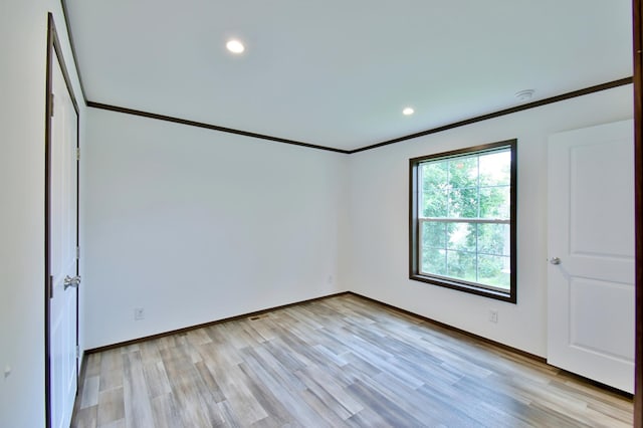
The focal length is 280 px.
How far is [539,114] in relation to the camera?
265 centimetres

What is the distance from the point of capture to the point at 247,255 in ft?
12.1

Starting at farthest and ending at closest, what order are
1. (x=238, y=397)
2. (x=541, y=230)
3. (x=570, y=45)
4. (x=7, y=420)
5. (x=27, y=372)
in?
(x=541, y=230) → (x=238, y=397) → (x=570, y=45) → (x=27, y=372) → (x=7, y=420)

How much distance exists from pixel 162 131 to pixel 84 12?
1.62m

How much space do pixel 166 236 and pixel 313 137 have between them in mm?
2230

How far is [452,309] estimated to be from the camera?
331cm

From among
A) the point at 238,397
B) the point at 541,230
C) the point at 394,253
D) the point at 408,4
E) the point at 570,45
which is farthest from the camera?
the point at 394,253

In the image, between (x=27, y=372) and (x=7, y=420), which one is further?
(x=27, y=372)

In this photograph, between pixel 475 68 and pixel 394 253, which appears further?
pixel 394 253

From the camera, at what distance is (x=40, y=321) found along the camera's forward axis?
3.81 ft

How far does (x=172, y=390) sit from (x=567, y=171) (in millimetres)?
3695

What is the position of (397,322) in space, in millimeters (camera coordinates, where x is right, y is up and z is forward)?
(957, -1362, 3580)

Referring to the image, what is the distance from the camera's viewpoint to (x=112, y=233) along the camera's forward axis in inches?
111

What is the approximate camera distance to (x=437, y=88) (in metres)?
2.39

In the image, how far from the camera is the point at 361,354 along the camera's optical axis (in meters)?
2.79

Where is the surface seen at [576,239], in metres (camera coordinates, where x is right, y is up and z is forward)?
(2.13, -0.21, 2.38)

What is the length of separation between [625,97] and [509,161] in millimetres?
887

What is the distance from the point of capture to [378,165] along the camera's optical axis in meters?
4.29

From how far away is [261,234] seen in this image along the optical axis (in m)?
3.84

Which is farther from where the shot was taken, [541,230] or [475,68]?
[541,230]

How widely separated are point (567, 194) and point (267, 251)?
10.7ft

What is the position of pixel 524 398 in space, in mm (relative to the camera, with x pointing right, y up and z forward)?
(1524, -1381, 2127)

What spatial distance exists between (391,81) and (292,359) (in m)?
2.61
